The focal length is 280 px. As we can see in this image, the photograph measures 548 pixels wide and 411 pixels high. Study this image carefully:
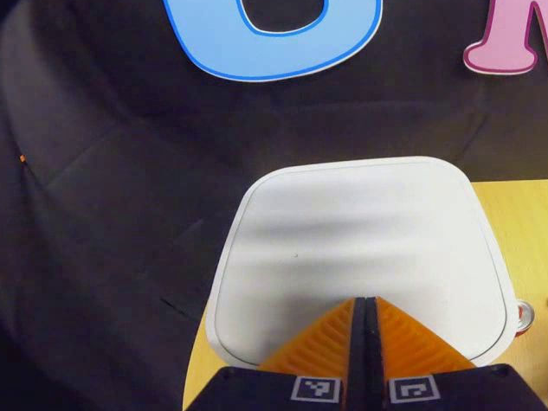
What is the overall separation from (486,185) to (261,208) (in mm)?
532

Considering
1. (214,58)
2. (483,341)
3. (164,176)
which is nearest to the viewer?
(483,341)

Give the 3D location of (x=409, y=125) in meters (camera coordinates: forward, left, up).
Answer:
(0.405, -0.223, 0.153)

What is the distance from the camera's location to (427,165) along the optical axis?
9.16 inches

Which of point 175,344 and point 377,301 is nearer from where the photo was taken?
point 377,301

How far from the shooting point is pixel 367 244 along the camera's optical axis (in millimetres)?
199

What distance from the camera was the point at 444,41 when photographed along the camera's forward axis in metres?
0.250

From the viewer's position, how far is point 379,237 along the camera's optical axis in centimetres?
19.9

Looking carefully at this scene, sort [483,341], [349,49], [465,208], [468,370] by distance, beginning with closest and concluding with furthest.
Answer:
[468,370] < [483,341] < [465,208] < [349,49]

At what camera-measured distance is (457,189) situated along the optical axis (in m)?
0.200

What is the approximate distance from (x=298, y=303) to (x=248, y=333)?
0.046 meters

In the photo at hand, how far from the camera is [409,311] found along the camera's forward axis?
150mm

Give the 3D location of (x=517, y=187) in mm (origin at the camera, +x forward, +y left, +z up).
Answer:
(447, -541, 36)

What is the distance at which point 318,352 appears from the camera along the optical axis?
0.097 m

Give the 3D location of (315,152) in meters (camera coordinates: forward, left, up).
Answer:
(0.528, -0.079, 0.117)

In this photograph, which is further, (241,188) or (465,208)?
(241,188)

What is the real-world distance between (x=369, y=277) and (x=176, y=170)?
1.866 ft

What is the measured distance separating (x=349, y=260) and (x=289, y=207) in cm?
8.6

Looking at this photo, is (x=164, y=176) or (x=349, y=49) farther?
(x=164, y=176)

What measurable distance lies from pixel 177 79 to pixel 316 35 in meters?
0.249

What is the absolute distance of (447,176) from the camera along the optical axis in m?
0.215

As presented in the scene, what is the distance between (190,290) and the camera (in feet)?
2.446

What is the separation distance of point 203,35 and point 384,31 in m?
0.258
